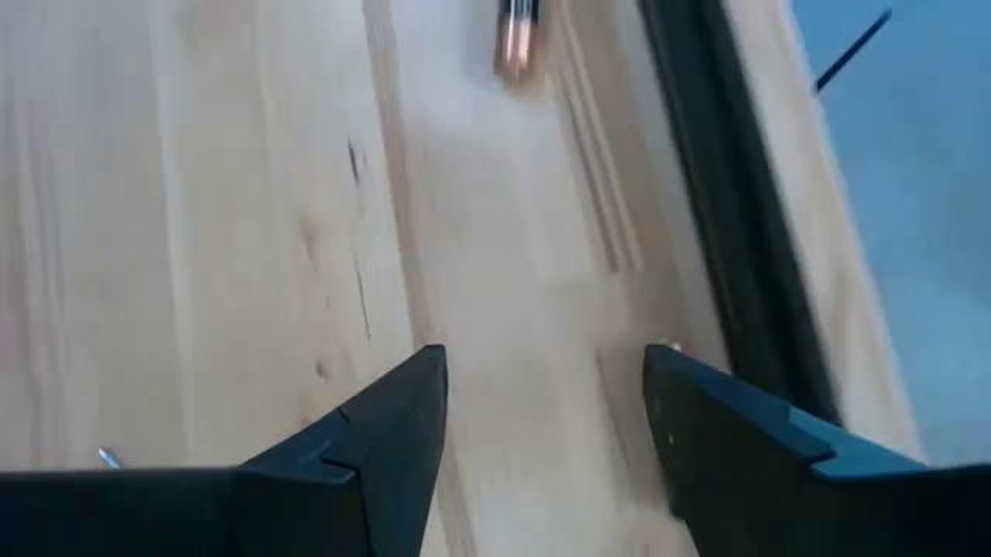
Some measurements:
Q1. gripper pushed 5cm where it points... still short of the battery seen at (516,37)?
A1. yes

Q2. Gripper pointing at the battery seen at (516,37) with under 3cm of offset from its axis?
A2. no

